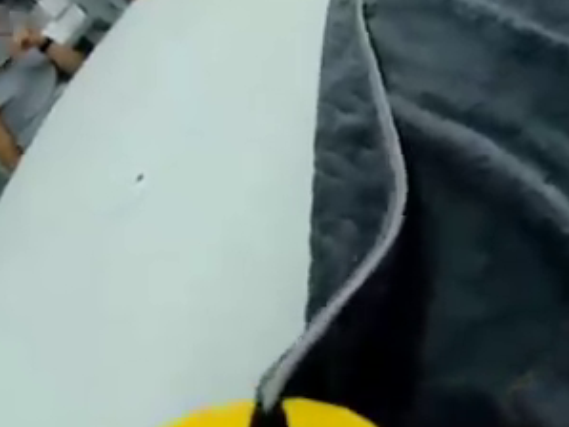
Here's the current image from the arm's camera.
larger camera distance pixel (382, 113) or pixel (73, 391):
pixel (73, 391)
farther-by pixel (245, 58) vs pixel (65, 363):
103 millimeters
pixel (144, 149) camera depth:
422 millimeters
